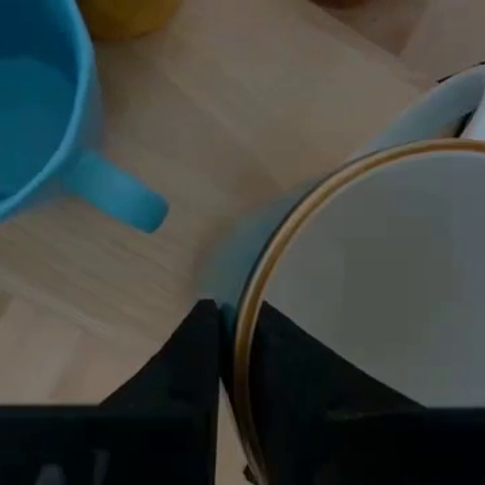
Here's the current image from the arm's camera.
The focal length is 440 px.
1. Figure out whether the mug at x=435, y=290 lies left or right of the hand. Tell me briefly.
Looks like right.
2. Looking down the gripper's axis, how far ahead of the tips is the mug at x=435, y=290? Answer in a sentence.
I'd say 1.4 centimetres.
